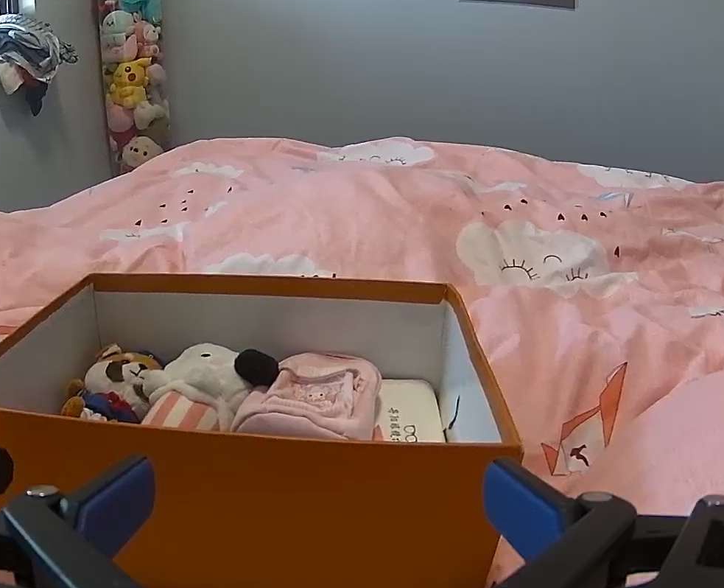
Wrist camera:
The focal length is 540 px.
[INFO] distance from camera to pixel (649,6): 1.58 m.
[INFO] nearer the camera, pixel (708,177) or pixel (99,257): Pixel (99,257).
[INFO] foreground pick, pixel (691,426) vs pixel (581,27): Pixel (691,426).
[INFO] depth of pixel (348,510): 0.23 m.
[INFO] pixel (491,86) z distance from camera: 1.84 m.
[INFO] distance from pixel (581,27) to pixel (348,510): 1.96 m.
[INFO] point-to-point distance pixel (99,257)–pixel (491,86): 1.62 m.
